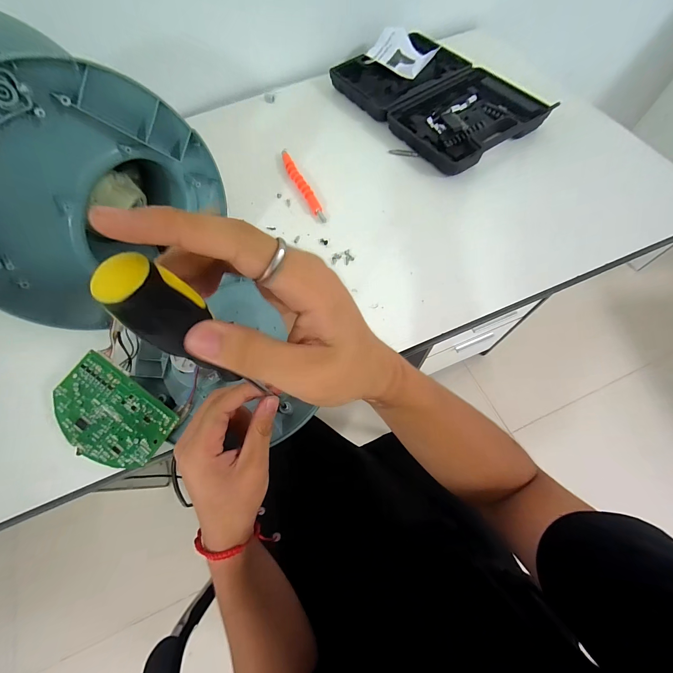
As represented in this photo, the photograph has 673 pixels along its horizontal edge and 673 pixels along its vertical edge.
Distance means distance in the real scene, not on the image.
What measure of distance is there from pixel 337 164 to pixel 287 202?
110 millimetres

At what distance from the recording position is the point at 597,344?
38.49 inches

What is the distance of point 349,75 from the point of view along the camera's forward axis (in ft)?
1.80

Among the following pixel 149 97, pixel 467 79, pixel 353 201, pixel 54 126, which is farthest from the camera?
pixel 467 79

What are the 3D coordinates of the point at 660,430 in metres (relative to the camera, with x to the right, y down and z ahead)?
(1.253, 0.364, 1.170)

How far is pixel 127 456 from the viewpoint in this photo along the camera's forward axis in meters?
0.30

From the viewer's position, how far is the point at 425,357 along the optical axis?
0.78 metres

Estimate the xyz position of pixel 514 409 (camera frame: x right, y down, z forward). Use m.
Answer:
(0.597, 0.245, 1.012)

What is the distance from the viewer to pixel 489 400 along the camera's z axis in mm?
1050

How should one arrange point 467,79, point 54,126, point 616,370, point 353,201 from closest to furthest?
1. point 54,126
2. point 353,201
3. point 467,79
4. point 616,370

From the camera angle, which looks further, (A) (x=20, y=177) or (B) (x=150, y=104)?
(B) (x=150, y=104)

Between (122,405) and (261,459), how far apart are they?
0.590ft

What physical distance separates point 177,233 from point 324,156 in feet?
1.57

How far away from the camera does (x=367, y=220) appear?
44.6 cm

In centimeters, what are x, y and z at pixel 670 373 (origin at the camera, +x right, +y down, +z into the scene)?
(124.5, 13.8, 112.5)

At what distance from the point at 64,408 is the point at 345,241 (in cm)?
39.0

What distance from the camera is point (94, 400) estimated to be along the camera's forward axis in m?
0.33

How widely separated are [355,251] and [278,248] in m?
0.31

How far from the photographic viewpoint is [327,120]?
1.779 feet

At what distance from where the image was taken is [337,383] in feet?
0.53

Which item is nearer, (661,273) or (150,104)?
(150,104)

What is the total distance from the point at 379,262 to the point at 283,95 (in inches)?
16.85

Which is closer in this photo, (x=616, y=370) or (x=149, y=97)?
(x=149, y=97)
